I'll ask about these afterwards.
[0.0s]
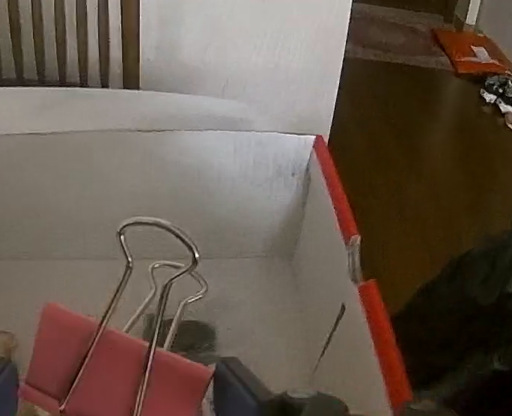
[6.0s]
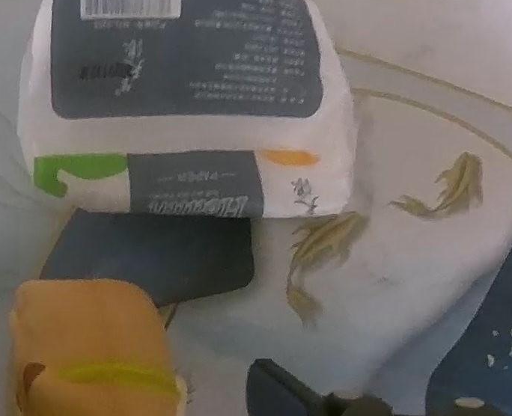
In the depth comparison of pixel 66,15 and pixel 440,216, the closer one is pixel 66,15.
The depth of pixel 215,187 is 0.18 m.
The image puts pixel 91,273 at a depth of 0.19 m.
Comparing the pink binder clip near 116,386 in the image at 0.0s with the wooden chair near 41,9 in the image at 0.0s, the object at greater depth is the wooden chair.
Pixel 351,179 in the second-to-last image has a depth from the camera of 1.73 m.
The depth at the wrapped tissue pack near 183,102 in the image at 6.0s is 0.18 m.
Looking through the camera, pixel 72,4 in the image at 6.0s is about 0.16 m away.
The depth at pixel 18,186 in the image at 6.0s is 0.20 m.
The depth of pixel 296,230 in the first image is 0.38 m.
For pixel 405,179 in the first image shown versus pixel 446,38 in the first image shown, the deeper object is pixel 446,38 in the first image shown.
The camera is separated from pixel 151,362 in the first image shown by 0.13 m.
